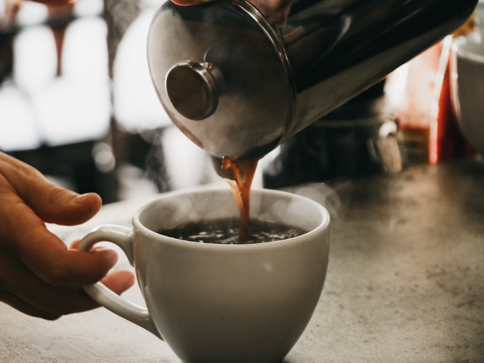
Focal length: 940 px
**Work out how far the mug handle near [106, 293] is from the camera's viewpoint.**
About 50.5 cm

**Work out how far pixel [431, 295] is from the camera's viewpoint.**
About 55.7 cm

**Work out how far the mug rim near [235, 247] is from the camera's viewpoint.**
About 45.0 cm

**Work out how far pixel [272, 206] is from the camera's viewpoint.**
About 53.8 cm

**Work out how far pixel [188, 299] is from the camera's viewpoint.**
About 46.2 cm

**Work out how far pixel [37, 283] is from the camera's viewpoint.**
About 51.4 cm

